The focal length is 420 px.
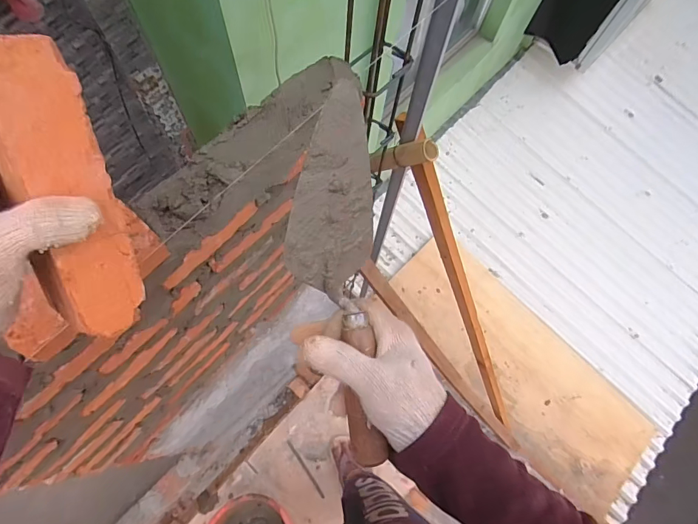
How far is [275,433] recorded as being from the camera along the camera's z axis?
123.3 cm

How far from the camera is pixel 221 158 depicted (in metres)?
0.562

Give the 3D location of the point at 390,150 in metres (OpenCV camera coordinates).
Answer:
(0.103, -0.281, 1.054)

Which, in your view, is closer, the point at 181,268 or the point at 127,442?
the point at 181,268

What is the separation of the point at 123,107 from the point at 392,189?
1.501 m

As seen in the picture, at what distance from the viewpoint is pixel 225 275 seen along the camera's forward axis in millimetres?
697

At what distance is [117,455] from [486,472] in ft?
2.874

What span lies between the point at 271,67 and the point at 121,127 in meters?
1.123

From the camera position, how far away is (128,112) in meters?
1.994

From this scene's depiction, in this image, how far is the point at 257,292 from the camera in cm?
88.5

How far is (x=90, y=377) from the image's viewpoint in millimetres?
575

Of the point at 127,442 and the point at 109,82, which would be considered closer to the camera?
the point at 127,442

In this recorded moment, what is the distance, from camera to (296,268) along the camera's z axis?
1.141 feet

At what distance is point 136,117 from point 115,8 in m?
0.564

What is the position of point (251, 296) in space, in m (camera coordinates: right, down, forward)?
(-0.207, 0.073, 0.868)

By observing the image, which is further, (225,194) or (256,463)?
(256,463)

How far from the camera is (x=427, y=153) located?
1.004 meters

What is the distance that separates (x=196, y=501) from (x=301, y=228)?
4.966ft

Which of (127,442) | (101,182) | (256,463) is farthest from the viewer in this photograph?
(256,463)

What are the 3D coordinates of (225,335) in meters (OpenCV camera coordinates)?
(-0.278, 0.165, 0.917)

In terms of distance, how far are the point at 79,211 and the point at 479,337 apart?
168.8 centimetres

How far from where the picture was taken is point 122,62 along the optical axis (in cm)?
176.9

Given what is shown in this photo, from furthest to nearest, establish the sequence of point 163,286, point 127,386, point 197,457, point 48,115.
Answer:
point 197,457 → point 127,386 → point 163,286 → point 48,115
